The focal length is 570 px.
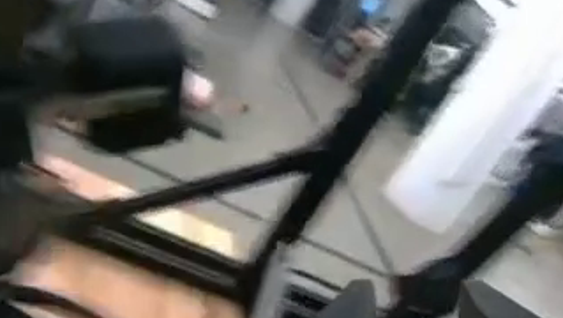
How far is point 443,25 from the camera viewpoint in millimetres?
637

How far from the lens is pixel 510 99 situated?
11.601ft

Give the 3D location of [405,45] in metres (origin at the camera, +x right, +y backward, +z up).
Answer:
(0.141, -0.645, 0.129)

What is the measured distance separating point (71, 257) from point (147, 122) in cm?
43.7

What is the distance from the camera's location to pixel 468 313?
9.1 cm

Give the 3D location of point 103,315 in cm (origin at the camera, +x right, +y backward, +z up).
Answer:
(-16.9, -57.0, -15.1)

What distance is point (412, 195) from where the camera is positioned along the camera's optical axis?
387.4 cm

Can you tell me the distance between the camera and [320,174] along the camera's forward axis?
684mm

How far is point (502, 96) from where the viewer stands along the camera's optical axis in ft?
11.682

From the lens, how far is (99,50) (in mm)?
220

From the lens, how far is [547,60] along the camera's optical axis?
11.300 ft

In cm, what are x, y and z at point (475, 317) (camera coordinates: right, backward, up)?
(3.1, -8.7, -2.5)

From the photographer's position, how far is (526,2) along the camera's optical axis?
3.477 meters

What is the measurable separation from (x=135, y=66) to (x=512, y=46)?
369.9 centimetres
